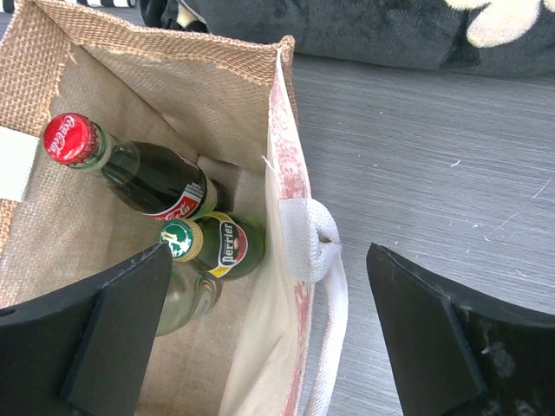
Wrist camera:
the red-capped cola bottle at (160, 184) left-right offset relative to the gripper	Left 77 millimeters
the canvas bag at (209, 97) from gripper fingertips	143 millimeters
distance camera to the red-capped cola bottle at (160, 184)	242 millimeters
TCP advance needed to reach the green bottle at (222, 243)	68 millimeters
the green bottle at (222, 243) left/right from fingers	Left 37 millimeters
